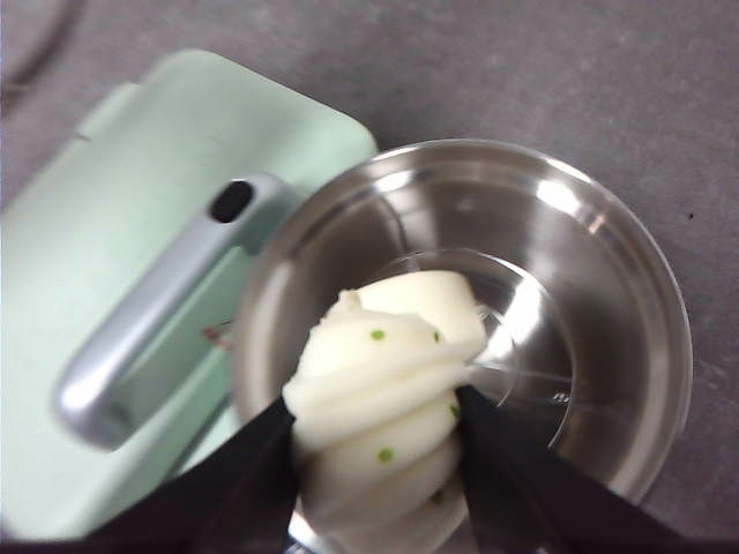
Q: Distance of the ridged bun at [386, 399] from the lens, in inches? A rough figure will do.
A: 4
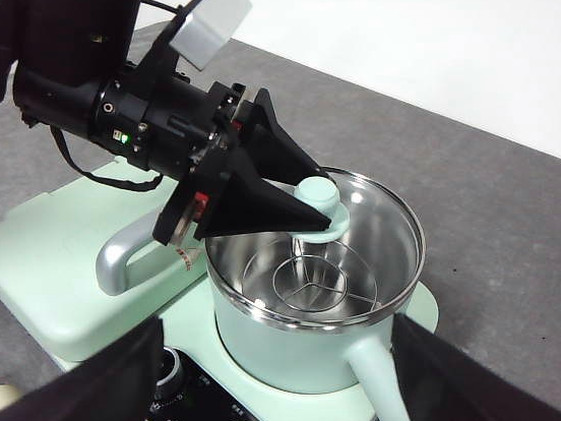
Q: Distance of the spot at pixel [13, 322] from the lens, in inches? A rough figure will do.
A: 17
